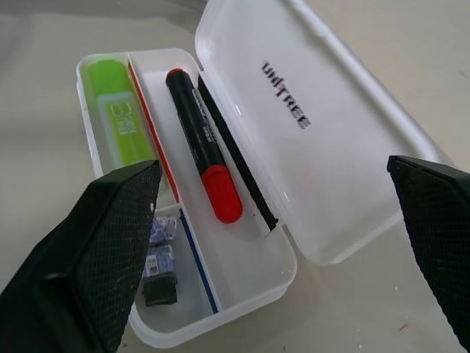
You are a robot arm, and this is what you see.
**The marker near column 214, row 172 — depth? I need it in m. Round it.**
~0.20 metres

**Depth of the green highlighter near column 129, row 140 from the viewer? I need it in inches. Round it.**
~8 inches

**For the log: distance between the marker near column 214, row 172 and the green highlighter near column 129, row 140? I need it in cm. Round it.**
~5 centimetres

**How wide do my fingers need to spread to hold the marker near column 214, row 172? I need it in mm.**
~16 millimetres

